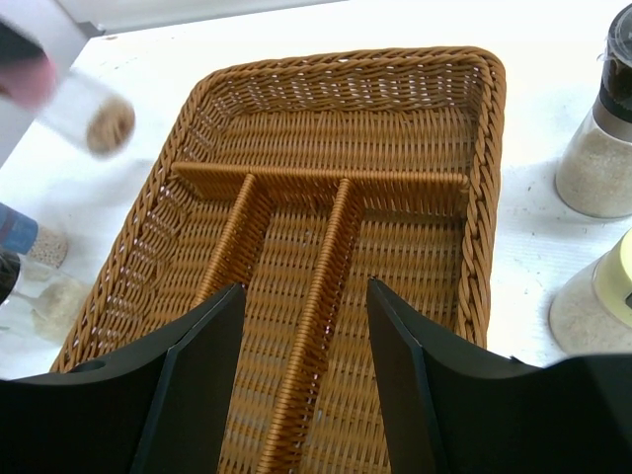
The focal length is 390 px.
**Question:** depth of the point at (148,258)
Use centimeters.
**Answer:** approx. 34.8 cm

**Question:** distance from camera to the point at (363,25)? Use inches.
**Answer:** approx. 17.9 in

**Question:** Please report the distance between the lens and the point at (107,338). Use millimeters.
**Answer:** approx. 317 mm

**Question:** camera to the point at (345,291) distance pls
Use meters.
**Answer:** approx. 0.302 m

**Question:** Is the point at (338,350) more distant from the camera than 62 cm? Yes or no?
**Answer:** no

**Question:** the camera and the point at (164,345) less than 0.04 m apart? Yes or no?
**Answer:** no

